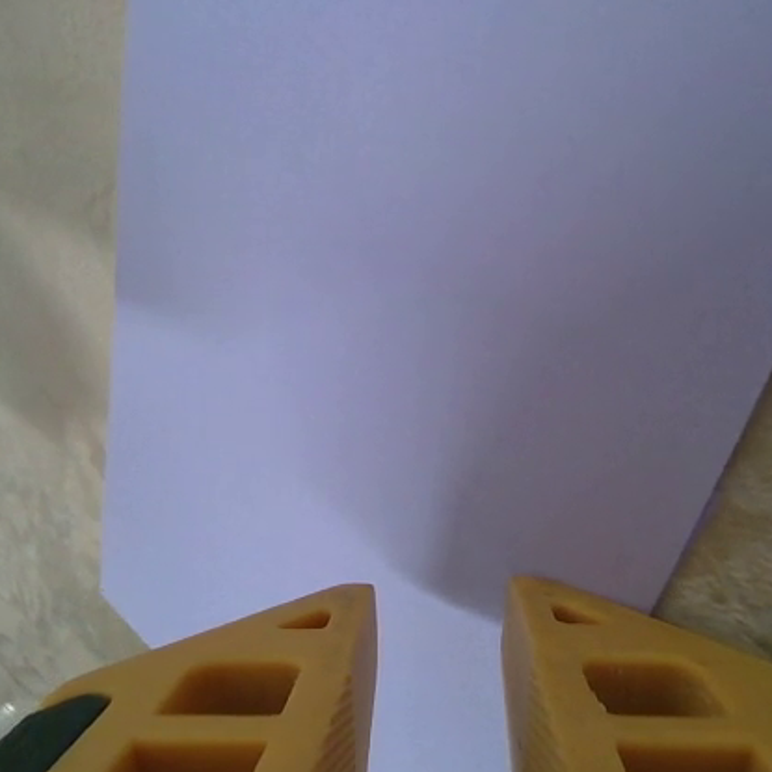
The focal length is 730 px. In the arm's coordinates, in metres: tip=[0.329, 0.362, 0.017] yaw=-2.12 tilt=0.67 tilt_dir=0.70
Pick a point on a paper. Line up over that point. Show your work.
Paper: pixel (492, 185)
Spot straight below the gripper: (471, 592)
Offset right in the image ~ 0.003 m
Offset up in the image ~ 0.054 m
Image right, in the arm's axes = (cos(yaw), sin(yaw)) = (cos(-2.12), sin(-2.12)) = (-0.522, -0.853)
Image up, in the arm's axes = (-sin(yaw), cos(yaw)) = (0.853, -0.522)
Move = offset right * image right + offset up * image up = 0.003 * (-0.522, -0.853) + 0.054 * (0.853, -0.522) = (0.044, -0.031) m
New position = tip + move = (0.329, 0.362) + (0.044, -0.031) = (0.373, 0.331) m
Distance to move = sqrt(0.044**2 + (-0.031)**2) = 0.054 m
Lined up before moving (within 0.02 m)? 0.054 >= 0.02, so no
